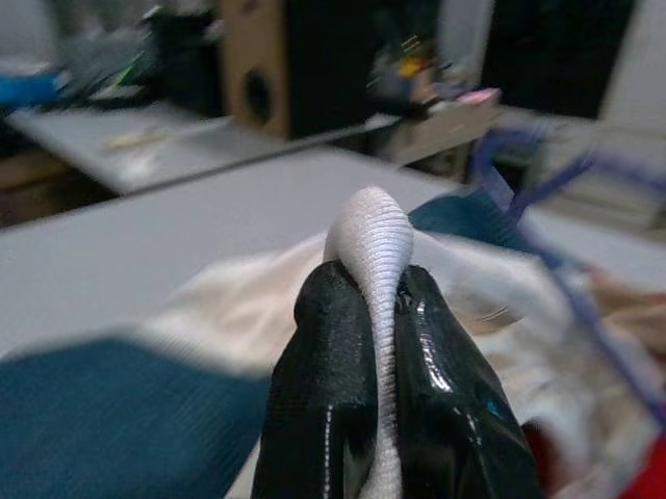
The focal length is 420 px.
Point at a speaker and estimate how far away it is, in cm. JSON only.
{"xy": [297, 56], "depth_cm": 80.8}
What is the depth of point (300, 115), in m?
0.862
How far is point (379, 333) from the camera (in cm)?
7.1
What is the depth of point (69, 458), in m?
0.186
